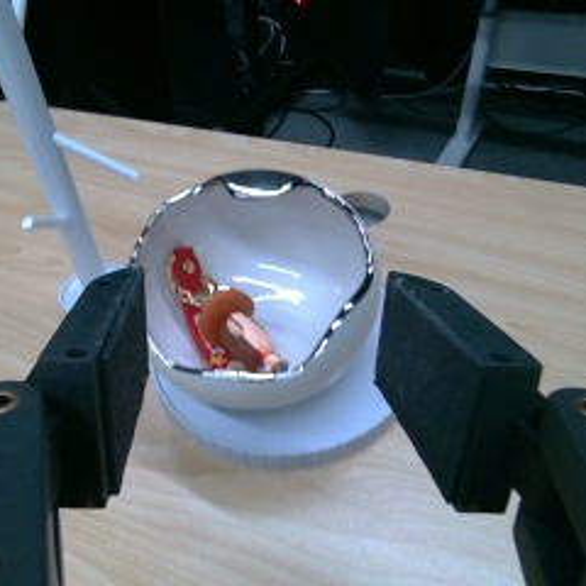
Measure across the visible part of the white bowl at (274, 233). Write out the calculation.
Real size ~ 12.3 cm
Opposite edges: (234, 175), (283, 404)
Size in the image = sqrt((283 - 234)**2 + (404 - 175)**2) = 234 px
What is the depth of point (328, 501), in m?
0.275
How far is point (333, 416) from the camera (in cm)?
29.4
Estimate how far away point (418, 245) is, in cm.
40.5
